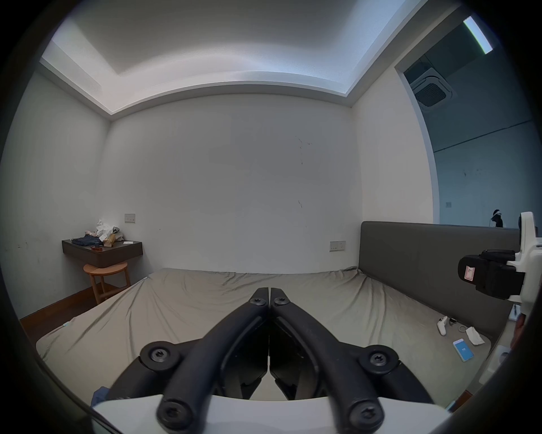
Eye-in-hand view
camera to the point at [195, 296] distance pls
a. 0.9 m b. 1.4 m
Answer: a
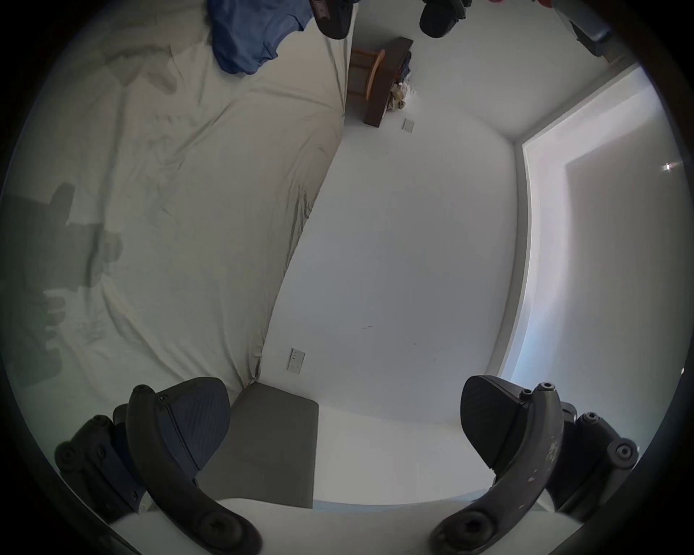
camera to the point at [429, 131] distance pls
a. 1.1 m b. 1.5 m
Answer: b
